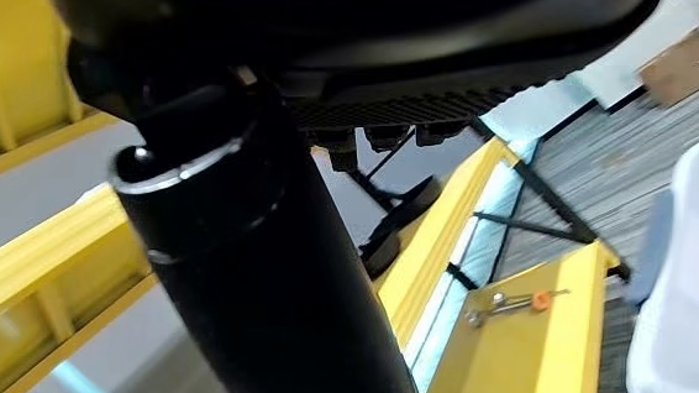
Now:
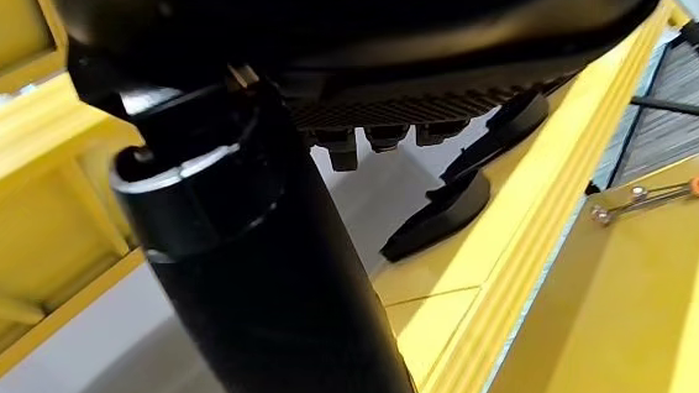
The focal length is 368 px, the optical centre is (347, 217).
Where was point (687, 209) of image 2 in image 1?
[533, 319]
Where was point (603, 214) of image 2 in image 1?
[474, 318]
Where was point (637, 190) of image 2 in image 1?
[498, 297]
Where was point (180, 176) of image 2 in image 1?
on the gripper
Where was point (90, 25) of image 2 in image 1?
on the gripper
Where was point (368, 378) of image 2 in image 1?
on the gripper
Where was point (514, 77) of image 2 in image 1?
on the gripper
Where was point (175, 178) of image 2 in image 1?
on the gripper
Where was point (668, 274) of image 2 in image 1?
[516, 390]
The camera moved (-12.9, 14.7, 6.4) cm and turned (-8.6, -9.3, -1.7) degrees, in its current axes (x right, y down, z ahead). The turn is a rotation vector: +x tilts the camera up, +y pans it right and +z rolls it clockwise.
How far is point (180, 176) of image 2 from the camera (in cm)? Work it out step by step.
In image 1: it moves with the camera, so can't triangulate
Depth by eye ≈ 5.4 cm
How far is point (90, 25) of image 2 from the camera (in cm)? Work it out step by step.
In image 1: it moves with the camera, so can't triangulate
Depth by eye ≈ 5.5 cm
